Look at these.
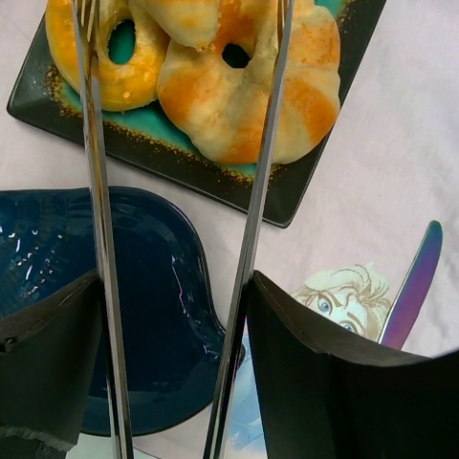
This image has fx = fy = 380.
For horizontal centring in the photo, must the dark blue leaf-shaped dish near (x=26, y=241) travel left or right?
Right
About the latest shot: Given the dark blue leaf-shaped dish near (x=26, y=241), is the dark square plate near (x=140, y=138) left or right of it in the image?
Right
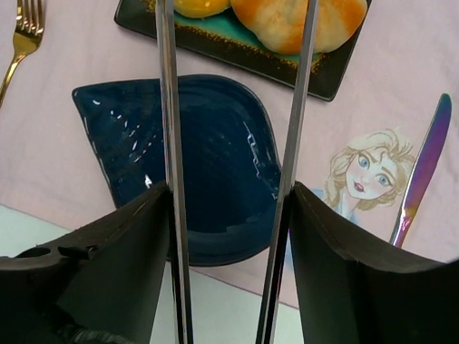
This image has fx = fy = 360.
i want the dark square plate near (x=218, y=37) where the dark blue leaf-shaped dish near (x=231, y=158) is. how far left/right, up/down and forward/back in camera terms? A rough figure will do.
0 inches to the right, 4 inches down and 0 inches back
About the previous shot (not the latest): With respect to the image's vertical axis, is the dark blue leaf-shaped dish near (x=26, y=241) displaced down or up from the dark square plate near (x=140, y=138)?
Down
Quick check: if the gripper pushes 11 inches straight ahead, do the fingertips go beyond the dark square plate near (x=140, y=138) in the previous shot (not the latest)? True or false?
True
